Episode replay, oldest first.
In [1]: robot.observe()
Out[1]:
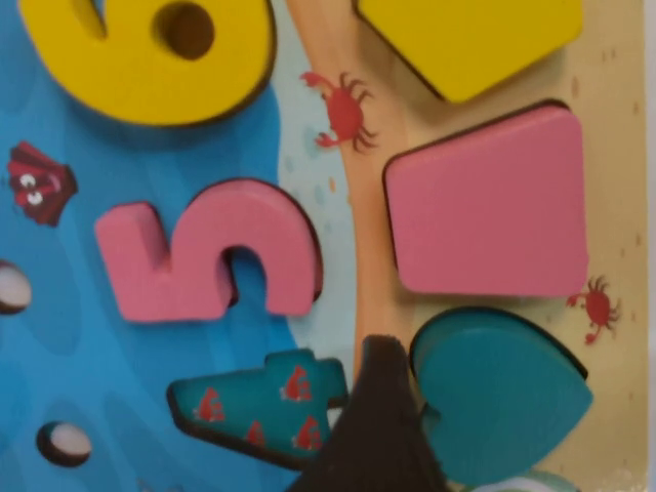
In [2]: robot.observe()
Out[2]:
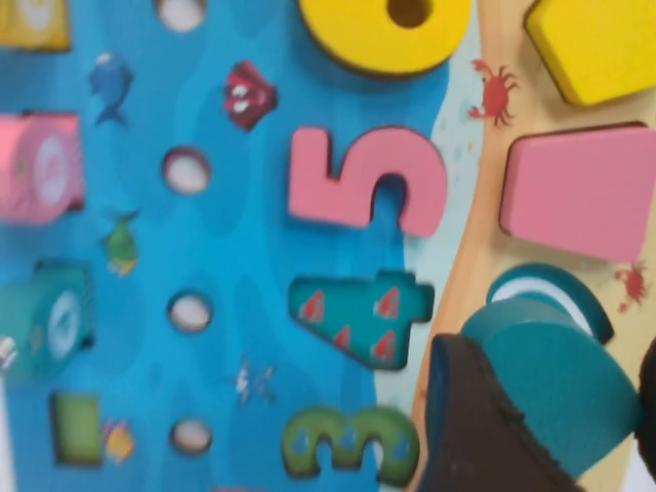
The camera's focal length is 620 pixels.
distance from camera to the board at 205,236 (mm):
160
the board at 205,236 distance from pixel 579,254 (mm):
95
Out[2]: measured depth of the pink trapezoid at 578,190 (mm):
147
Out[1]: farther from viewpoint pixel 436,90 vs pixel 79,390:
pixel 79,390
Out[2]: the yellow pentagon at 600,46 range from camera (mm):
139
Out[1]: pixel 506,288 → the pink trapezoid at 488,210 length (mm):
15
